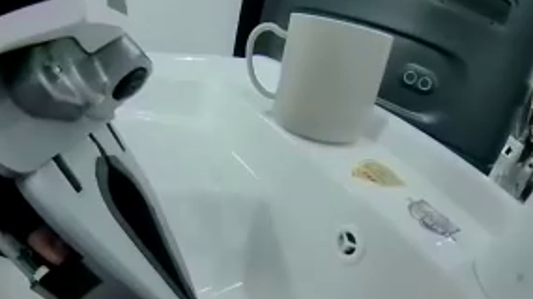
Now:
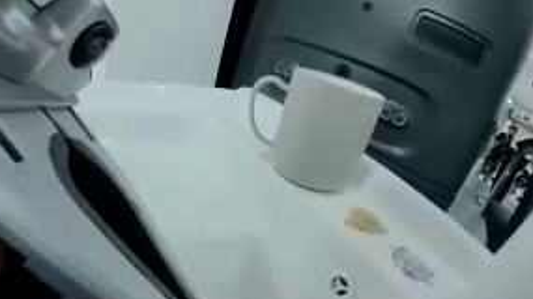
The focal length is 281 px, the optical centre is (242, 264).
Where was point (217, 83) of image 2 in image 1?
[232, 55]
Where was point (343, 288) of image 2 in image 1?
[351, 245]
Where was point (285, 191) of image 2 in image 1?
[290, 147]
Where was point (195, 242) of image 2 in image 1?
[191, 200]
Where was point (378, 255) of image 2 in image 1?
[392, 207]
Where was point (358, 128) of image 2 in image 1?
[365, 70]
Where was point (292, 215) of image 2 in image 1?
[296, 170]
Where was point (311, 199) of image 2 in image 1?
[317, 151]
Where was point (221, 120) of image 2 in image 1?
[229, 85]
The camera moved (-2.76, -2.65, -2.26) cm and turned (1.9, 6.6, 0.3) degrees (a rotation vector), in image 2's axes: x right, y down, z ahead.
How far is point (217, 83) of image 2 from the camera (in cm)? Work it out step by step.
In image 1: (232, 55)
Lens distortion: too large to triangulate
Depth ≈ 60.7 cm
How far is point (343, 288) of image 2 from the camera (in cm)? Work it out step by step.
In image 1: (351, 245)
Lens distortion: small
Corrected for the turn = (351, 245) rotated by (-1.9, -6.6, -0.3) degrees = (315, 254)
Shift in y = 254 − 288 = -34 px
Pixels from centre = 254 − 264 = -10 px
Depth = (focal length × move down − pixels from centre × move ahead) ÷ shift = (281 × (-2.65) − (-10) × (-2.26)) ÷ (-34) = (-744.65 − 22.6) ÷ (-34) = -767.25 ÷ (-34) = 22.6 cm
